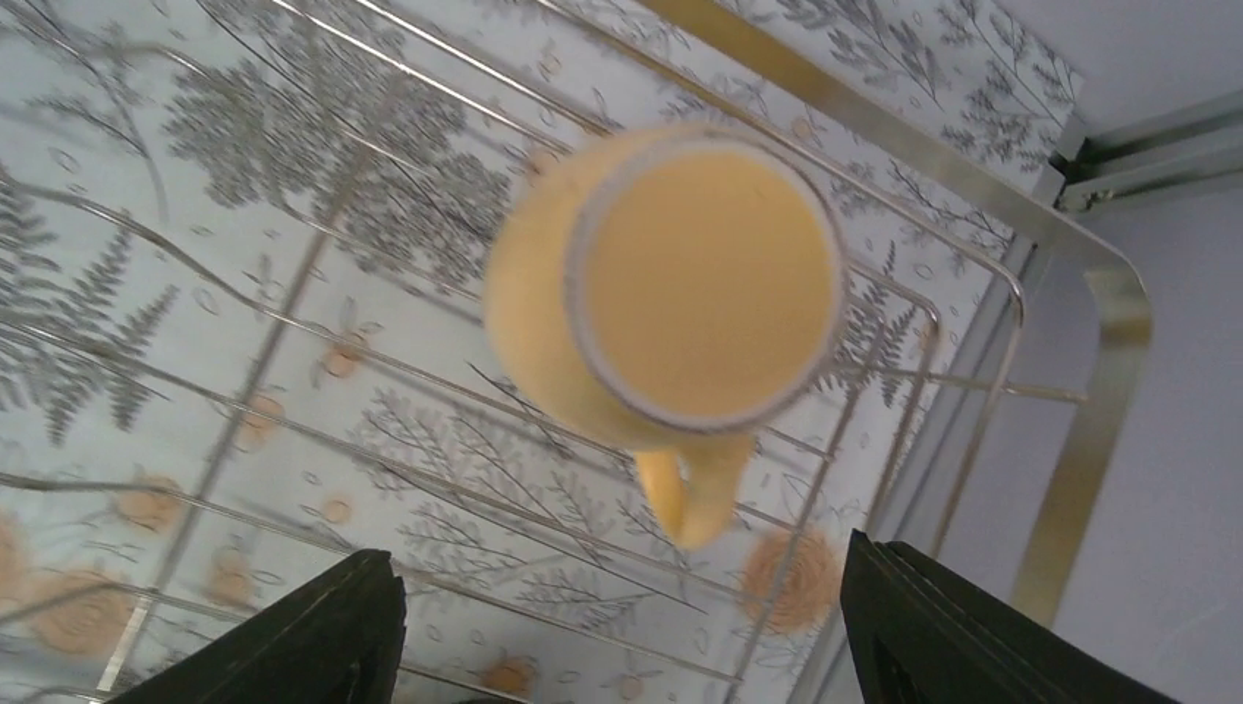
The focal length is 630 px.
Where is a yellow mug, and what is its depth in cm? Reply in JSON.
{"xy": [666, 277], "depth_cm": 11.2}
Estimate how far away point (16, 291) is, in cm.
19.7
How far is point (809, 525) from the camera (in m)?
0.265
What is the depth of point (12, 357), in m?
0.197
